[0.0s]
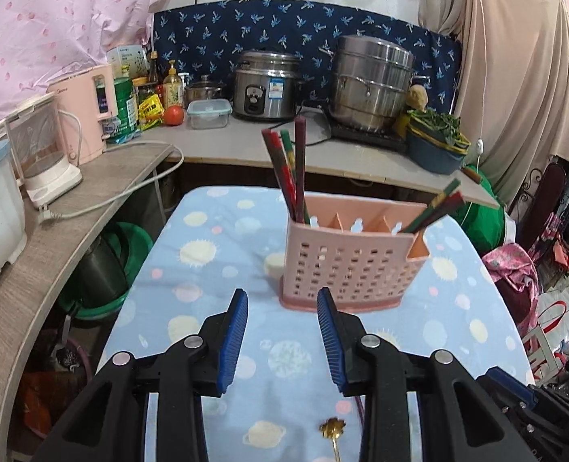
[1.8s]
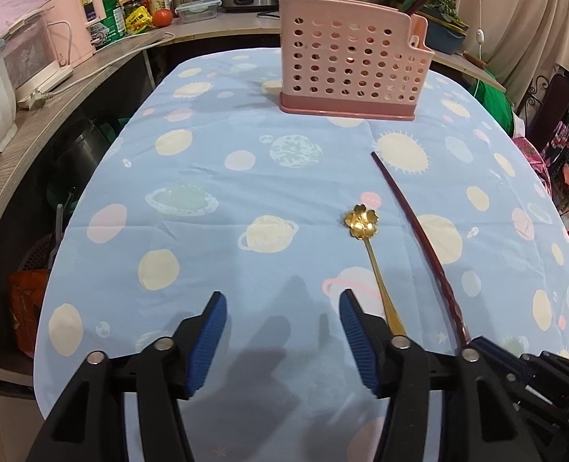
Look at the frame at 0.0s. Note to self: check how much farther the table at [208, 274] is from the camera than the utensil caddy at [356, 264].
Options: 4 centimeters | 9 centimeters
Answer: 9 centimeters
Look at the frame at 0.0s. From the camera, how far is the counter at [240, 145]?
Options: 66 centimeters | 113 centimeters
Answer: 66 centimeters
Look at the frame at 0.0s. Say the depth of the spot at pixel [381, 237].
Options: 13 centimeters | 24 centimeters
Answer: 24 centimeters
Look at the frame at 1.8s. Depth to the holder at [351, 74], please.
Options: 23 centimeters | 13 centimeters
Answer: 23 centimeters
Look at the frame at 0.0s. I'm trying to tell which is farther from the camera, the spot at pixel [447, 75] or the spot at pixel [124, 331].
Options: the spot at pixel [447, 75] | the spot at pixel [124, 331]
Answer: the spot at pixel [447, 75]
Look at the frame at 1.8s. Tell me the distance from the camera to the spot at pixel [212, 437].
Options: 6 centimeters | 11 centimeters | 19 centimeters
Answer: 11 centimeters
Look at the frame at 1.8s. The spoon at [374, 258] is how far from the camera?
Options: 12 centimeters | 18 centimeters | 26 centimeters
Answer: 18 centimeters
